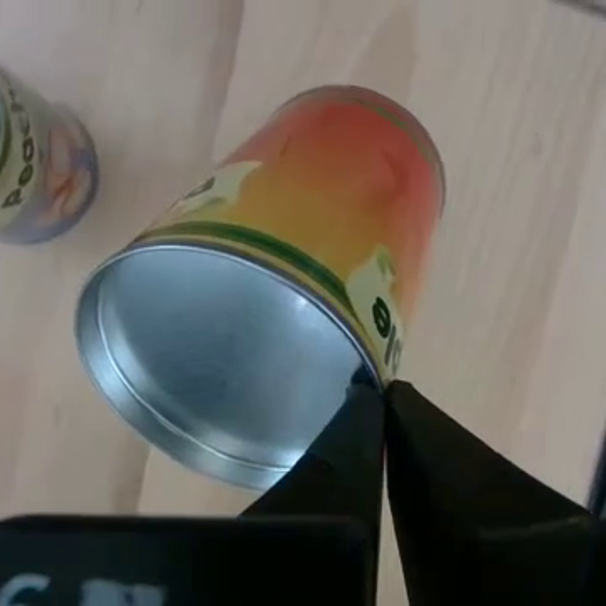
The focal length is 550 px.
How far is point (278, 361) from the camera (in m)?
0.12
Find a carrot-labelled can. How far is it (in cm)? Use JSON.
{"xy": [246, 305], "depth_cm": 11.9}
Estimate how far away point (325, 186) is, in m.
0.12
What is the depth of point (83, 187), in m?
0.24
